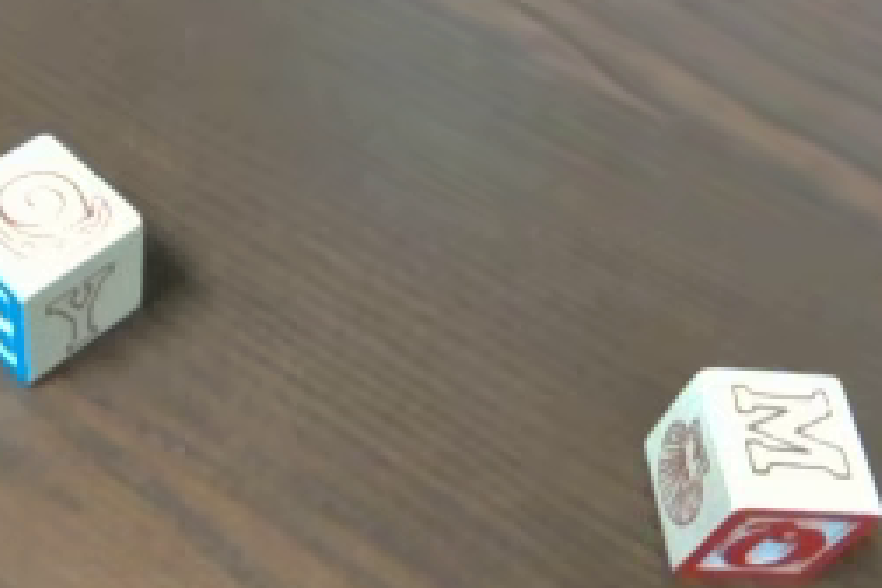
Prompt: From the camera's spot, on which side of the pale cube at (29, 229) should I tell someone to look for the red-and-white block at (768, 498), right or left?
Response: right

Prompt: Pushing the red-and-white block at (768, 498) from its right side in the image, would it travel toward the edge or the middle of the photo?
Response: the middle

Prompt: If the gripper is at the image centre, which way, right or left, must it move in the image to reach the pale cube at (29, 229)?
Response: left

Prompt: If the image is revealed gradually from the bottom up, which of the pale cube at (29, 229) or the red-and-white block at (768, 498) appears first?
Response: the red-and-white block

